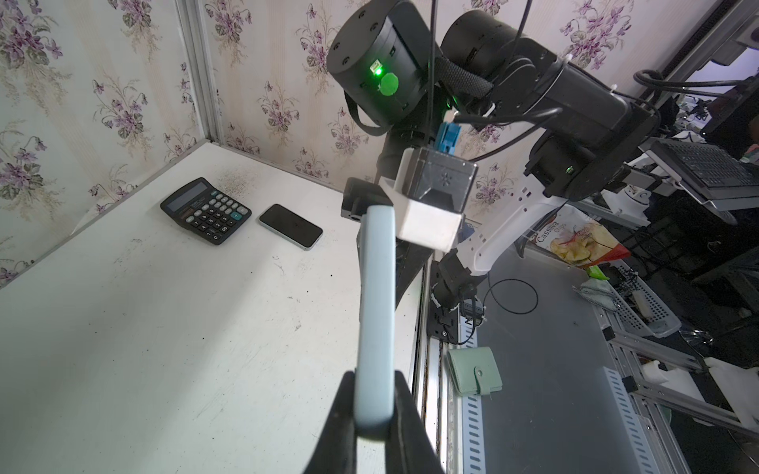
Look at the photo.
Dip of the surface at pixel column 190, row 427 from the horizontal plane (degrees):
0
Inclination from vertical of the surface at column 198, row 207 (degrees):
81
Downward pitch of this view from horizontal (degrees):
46
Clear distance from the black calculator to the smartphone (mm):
21
